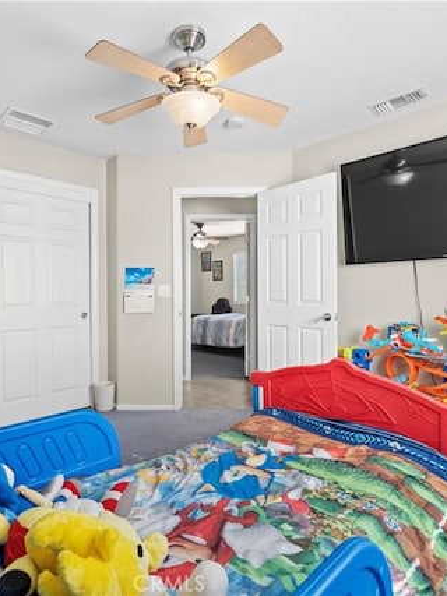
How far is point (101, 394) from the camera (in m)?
3.773
